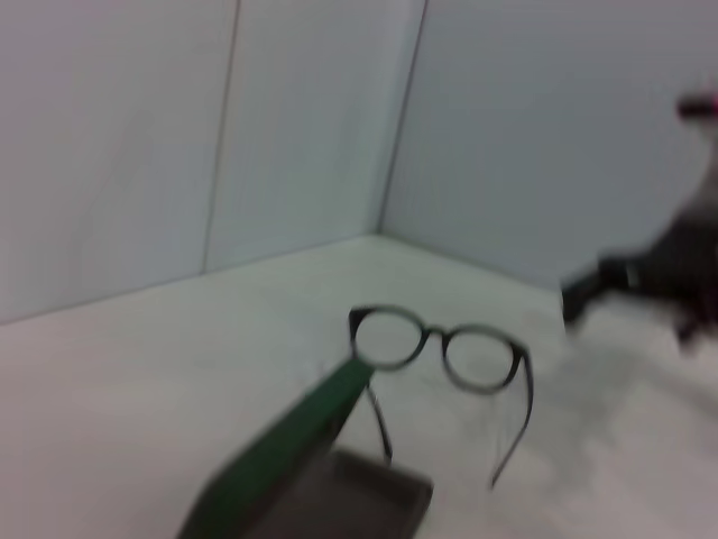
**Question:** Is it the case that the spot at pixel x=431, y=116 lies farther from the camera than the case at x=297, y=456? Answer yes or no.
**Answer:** yes

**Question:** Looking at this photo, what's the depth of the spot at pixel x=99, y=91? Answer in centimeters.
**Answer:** roughly 49.3 cm

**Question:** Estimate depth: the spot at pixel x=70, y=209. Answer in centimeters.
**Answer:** roughly 50.8 cm

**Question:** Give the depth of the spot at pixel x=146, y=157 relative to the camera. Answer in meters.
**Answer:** roughly 0.554 m

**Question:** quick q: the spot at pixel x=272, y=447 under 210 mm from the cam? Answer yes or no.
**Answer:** no

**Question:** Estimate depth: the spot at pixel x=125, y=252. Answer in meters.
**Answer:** roughly 0.572 m

